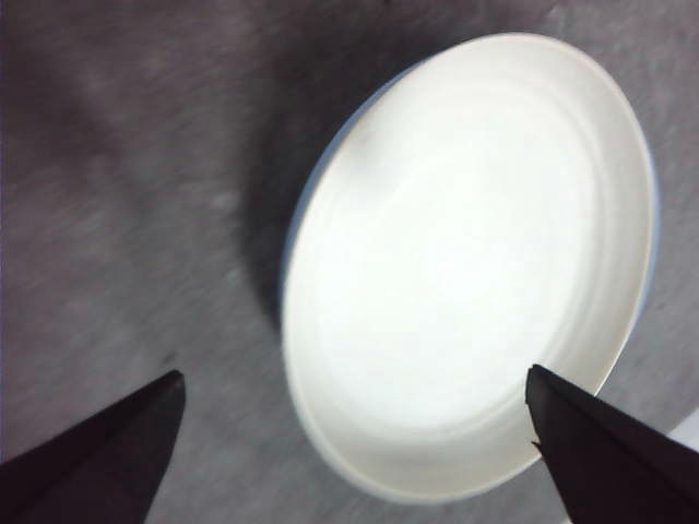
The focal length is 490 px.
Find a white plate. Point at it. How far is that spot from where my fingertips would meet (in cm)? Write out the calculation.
Where the fingertips would meet: pixel (361, 381), depth ≈ 12.3 cm
White plate: pixel (472, 237), depth ≈ 23.4 cm
Ahead = object depth - fingertip depth = 23.4 - 12.3 = 11.1 cm
Right of the fingertips ≈ 5.3 cm
Down from the fingertips ≈ -4.2 cm
Straight-line distance = √(ahead² + right² + down²) = √(11.1² + 5.3² + (-4.2)²) = 13.0 cm
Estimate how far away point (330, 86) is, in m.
0.196
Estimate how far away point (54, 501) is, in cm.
7.8
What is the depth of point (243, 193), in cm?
19.5
